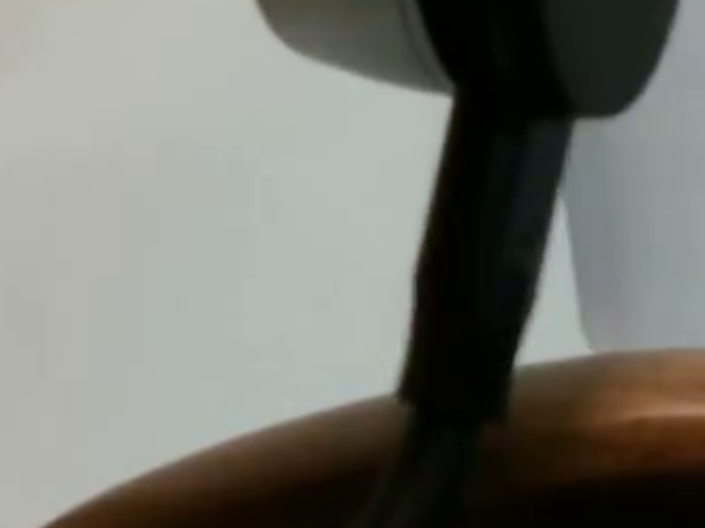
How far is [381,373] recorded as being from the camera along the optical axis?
488 millimetres

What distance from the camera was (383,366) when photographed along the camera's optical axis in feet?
1.602

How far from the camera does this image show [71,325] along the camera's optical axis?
37.4 centimetres

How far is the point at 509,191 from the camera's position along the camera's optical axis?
0.090 m

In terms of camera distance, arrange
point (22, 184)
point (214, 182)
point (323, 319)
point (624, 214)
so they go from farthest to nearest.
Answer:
point (624, 214)
point (323, 319)
point (214, 182)
point (22, 184)

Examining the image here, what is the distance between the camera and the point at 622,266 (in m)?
0.605

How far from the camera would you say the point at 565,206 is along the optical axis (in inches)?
24.09

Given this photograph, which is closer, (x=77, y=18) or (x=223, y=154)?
(x=77, y=18)

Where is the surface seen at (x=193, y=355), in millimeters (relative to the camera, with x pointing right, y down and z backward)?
(-50, 29, -411)

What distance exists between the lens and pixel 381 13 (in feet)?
0.295

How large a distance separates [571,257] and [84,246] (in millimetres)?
277

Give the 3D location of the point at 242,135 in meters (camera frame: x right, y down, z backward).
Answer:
(-0.035, -0.040, -0.421)

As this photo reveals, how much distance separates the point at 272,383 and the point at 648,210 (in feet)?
0.729

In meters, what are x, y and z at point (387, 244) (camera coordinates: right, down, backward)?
(0.013, -0.007, -0.484)

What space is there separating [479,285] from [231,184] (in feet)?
1.087

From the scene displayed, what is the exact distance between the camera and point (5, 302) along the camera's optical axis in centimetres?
35.6

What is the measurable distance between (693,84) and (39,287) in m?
0.297

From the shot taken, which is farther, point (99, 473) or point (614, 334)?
point (614, 334)

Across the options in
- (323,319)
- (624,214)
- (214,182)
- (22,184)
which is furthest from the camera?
(624,214)

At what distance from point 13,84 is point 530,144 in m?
0.285

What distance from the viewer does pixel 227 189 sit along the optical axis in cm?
41.7

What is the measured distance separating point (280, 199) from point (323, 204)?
0.022 m

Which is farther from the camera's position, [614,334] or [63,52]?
[614,334]
